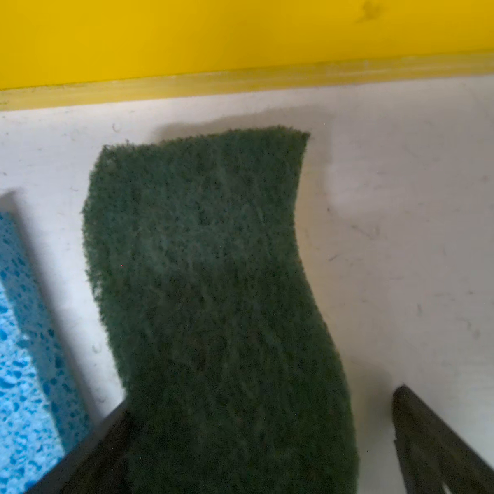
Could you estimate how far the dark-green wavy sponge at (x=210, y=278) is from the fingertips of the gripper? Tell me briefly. About 48mm.
